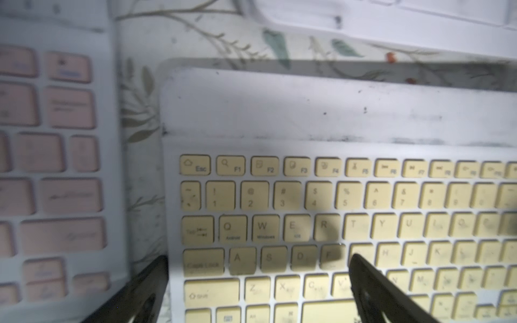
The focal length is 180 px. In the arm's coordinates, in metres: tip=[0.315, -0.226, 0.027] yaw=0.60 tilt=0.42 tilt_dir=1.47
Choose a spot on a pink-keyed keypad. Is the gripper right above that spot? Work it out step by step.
Pink-keyed keypad: pixel (52, 223)
Going straight down, the gripper lands at: (257, 261)
Error right in the image ≈ -0.091 m
Error up in the image ≈ 0.027 m
Image right, in the arm's axes = (cos(yaw), sin(yaw)) = (cos(0.60), sin(0.60)) = (0.825, 0.565)
Image up, in the arm's axes = (-sin(yaw), cos(yaw)) = (-0.565, 0.825)
Move = error right * image right + error up * image up = -0.091 * (0.825, 0.565) + 0.027 * (-0.565, 0.825) = (-0.090, -0.029) m
Target = tip + move = (0.315, -0.226) + (-0.090, -0.029) = (0.225, -0.255) m
Distance to move = sqrt((-0.090)^2 + (-0.029)^2) = 0.095 m
Lined up (within 0.02 m)? 0.095 >= 0.02, so no
